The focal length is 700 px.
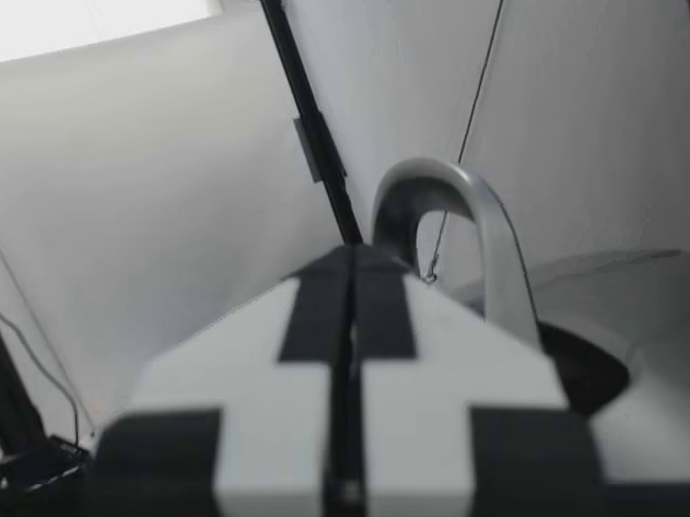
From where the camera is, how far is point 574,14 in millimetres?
405

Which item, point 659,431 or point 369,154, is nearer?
point 659,431

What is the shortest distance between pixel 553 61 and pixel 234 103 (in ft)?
1.93

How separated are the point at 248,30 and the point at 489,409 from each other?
3.091ft

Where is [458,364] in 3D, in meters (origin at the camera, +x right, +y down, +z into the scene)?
(0.012, 0.011, 0.072)

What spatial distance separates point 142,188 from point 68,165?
97 mm

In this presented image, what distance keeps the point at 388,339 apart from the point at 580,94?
0.39 m

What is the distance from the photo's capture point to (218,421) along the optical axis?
64mm

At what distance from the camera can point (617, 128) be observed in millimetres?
407

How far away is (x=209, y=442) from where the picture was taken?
0.06m

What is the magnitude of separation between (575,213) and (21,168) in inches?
28.11

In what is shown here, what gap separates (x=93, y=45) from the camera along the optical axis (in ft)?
2.94

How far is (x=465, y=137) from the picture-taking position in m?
0.57

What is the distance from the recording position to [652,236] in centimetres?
41.3

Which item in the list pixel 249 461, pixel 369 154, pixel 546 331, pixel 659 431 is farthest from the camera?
pixel 369 154

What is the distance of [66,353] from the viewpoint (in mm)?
940

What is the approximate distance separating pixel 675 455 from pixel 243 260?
31.98 inches

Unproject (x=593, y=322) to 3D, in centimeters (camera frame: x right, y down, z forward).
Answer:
(10.1, 2.6, 28.4)

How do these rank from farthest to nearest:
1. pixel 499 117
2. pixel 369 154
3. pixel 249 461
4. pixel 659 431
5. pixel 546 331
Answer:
1. pixel 369 154
2. pixel 499 117
3. pixel 546 331
4. pixel 659 431
5. pixel 249 461

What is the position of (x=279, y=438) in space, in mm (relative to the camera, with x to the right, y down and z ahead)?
(-6, 16, 62)

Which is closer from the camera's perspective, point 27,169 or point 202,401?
point 202,401

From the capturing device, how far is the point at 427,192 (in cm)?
26.3
